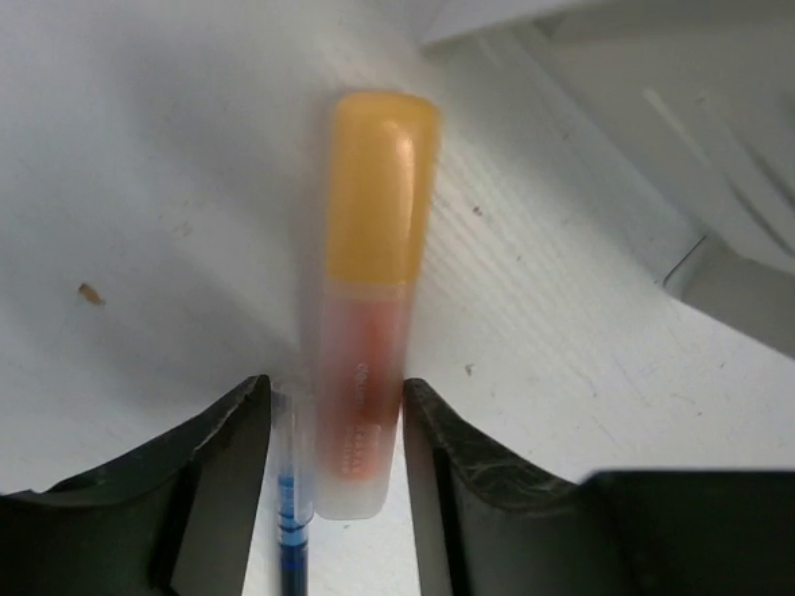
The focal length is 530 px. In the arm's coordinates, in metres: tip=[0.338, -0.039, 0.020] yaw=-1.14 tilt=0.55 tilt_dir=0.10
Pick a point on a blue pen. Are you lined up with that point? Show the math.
Blue pen: at (290, 411)
Spot straight below the gripper: (334, 388)
Gap right in the image: about -0.012 m
Gap up in the image: about -0.009 m
Image right, in the arm's axes = (cos(yaw), sin(yaw)) = (cos(-1.14), sin(-1.14)) = (0.418, -0.909)
Image up, in the arm's axes = (-sin(yaw), cos(yaw)) = (0.909, 0.418)
Move = gap right * image right + gap up * image up = -0.012 * (0.418, -0.909) + (-0.009) * (0.909, 0.418) = (-0.013, 0.007) m
New position = tip + move = (0.338, -0.039) + (-0.013, 0.007) = (0.325, -0.032) m
Distance to move = sqrt((-0.013)^2 + 0.007^2) = 0.015 m
Lined up (within 0.02 m)? 0.015 < 0.02, so yes
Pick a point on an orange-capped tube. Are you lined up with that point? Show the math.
Orange-capped tube: at (386, 131)
Spot straight below the gripper: (334, 388)
Gap right in the image: about 0.012 m
Gap up in the image: about 0.068 m
Image right, in the arm's axes = (cos(yaw), sin(yaw)) = (cos(-1.14), sin(-1.14)) = (0.418, -0.909)
Image up, in the arm's axes = (-sin(yaw), cos(yaw)) = (0.909, 0.418)
Move = gap right * image right + gap up * image up = 0.012 * (0.418, -0.909) + 0.068 * (0.909, 0.418) = (0.067, 0.018) m
New position = tip + move = (0.338, -0.039) + (0.067, 0.018) = (0.405, -0.021) m
Distance to move = sqrt(0.067^2 + 0.018^2) = 0.069 m
Lined up (within 0.02 m)? 0.069 >= 0.02, so no
